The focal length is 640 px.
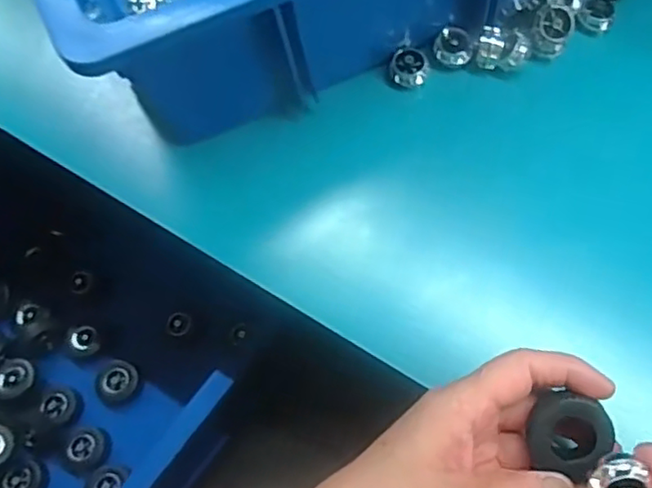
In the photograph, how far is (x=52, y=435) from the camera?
0.60 meters

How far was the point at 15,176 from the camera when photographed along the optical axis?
64.4cm

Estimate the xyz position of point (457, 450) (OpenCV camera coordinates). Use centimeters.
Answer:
(5.5, 8.4, 25.3)

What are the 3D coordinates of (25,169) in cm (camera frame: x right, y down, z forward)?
(-26.4, -6.8, 64.7)

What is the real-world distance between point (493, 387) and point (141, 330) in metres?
0.42

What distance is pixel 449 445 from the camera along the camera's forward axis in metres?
0.25

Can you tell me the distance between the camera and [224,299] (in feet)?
1.97

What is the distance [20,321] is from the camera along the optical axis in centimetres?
64.1

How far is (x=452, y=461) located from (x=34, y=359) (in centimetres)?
47.4

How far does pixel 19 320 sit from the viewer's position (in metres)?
0.64

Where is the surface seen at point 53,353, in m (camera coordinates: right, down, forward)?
(-0.233, 0.099, 0.624)

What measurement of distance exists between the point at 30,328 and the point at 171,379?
0.13 m

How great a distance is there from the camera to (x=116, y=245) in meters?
0.65

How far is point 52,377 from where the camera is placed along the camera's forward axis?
616 mm

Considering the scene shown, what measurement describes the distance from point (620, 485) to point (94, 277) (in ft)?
1.74

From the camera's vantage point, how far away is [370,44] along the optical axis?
0.40m

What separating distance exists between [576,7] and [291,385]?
0.40 meters
